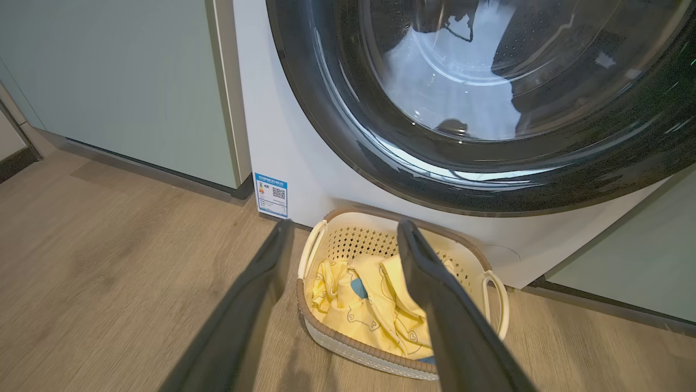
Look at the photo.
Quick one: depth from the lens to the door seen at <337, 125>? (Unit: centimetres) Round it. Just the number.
34
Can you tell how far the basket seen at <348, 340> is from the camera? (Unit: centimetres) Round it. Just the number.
33
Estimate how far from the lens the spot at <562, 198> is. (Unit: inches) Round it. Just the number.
12
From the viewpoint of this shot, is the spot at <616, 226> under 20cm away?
nope
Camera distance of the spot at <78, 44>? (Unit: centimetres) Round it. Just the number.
39
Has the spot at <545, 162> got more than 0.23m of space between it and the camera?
yep
